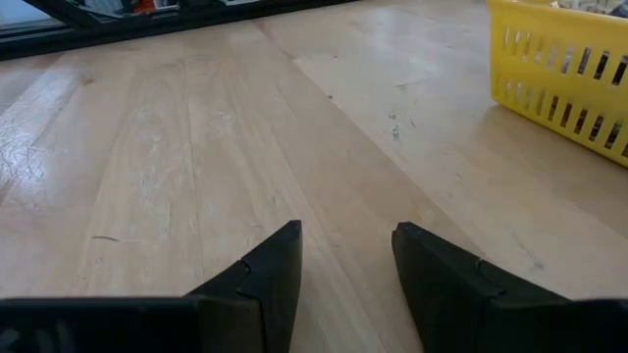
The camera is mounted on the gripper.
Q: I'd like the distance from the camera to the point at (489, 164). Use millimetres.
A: Looks like 146 millimetres.
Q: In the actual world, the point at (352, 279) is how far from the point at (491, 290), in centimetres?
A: Close to 5.0 centimetres.
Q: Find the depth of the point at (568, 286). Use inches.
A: Around 3.8 inches.
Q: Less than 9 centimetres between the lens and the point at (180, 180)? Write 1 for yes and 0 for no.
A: 0
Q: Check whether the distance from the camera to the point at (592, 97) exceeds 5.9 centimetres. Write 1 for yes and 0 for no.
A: 1
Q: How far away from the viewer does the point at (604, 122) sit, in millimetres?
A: It's about 136 millimetres away.
